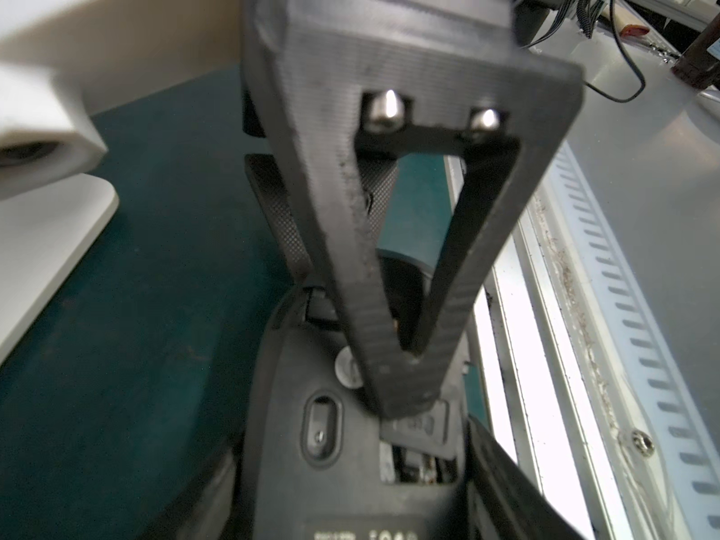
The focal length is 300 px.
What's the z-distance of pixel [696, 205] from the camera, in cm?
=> 29.8
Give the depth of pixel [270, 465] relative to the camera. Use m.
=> 0.064
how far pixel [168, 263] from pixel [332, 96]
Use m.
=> 0.115
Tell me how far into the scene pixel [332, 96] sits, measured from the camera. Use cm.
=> 4.8
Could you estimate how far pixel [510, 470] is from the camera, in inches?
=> 2.8
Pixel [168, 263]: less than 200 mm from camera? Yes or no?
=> yes
